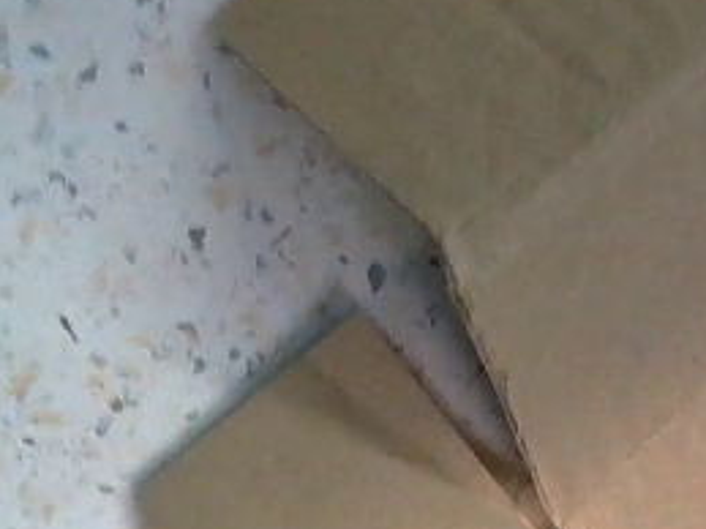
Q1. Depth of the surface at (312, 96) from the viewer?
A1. About 138 millimetres

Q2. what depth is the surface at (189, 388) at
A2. About 150 millimetres

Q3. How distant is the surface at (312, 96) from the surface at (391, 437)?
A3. About 50 millimetres

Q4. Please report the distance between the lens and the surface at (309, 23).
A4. About 145 millimetres

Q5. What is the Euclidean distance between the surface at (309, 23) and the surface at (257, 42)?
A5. About 7 millimetres

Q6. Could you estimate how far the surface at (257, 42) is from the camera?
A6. About 144 millimetres

